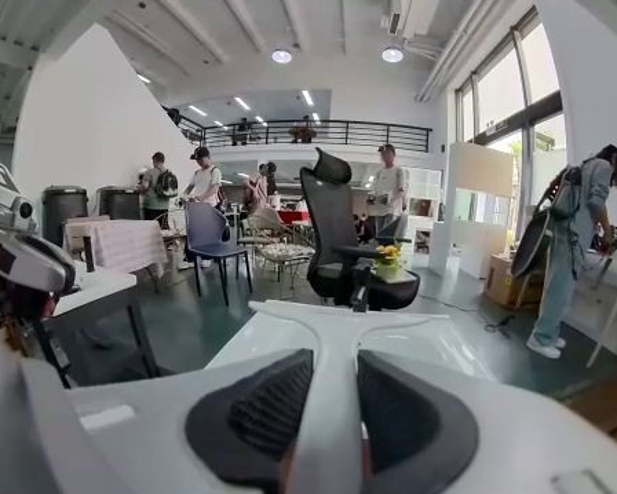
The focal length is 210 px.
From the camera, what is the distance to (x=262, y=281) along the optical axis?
2251 millimetres

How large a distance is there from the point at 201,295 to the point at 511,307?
3.081 meters

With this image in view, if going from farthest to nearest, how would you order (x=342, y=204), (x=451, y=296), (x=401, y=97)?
(x=401, y=97)
(x=451, y=296)
(x=342, y=204)

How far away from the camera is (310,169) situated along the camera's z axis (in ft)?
3.547

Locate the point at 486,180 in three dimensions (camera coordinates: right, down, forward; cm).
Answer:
(245.0, -94.3, 219.6)

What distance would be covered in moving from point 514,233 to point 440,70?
4460mm

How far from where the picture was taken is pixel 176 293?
182.5 centimetres

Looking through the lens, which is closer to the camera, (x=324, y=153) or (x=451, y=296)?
(x=324, y=153)

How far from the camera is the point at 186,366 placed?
0.964m

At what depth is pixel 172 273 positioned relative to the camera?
2371 millimetres

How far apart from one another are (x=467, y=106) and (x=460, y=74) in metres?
0.829

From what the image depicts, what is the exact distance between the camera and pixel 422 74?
4.682m

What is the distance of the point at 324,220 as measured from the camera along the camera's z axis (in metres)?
1.099

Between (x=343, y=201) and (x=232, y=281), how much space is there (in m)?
1.546

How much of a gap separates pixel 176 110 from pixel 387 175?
6.949 metres

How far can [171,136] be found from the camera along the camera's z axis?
12.102 ft

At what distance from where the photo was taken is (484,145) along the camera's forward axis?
310.6 centimetres

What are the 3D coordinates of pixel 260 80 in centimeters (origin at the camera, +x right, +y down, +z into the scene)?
(-161.2, -512.7, 544.9)

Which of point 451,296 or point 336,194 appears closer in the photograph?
point 336,194

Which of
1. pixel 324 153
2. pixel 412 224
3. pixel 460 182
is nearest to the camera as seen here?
pixel 324 153

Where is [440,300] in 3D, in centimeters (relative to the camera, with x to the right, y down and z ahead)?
(136.1, 57.1, 187.0)

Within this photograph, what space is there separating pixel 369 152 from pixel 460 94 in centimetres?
309.6

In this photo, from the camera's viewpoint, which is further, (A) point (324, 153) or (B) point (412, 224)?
(B) point (412, 224)
